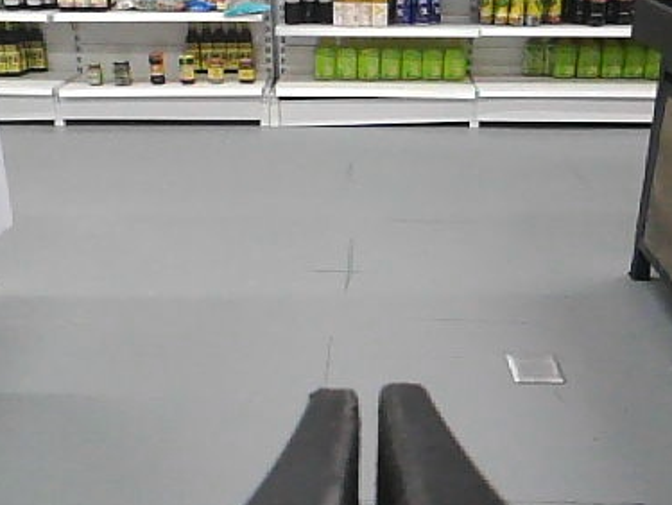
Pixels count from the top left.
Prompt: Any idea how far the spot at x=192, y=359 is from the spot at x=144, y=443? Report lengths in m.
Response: 0.33 m

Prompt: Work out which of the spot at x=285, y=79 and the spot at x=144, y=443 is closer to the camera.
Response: the spot at x=144, y=443

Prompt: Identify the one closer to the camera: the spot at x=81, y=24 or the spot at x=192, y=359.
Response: the spot at x=192, y=359

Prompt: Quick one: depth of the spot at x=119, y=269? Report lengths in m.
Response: 2.54 m

